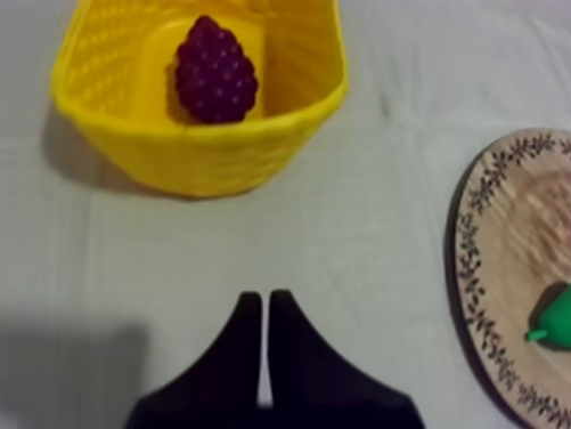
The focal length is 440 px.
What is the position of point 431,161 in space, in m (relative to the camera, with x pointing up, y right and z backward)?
(0.049, 0.134, -0.389)

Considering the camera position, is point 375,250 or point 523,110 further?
point 523,110

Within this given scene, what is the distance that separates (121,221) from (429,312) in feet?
0.83

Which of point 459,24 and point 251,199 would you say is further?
point 459,24

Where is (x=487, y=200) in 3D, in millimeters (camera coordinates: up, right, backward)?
(13, 183, -369)

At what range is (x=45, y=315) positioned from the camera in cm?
29.0

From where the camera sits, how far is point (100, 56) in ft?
1.03

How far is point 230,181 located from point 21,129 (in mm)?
216

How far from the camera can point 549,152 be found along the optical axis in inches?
15.92

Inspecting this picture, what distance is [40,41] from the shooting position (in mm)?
393

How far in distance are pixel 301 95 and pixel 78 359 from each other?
0.27 metres

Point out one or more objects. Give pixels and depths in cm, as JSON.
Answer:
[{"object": "yellow basket", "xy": [202, 154], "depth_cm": 26.0}]

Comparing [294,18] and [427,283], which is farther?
[294,18]

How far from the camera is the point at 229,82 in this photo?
0.33 metres

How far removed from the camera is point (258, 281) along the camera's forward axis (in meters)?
0.33

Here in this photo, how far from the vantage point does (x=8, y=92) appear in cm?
36.4

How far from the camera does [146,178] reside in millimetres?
307

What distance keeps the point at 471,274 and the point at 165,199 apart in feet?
0.84
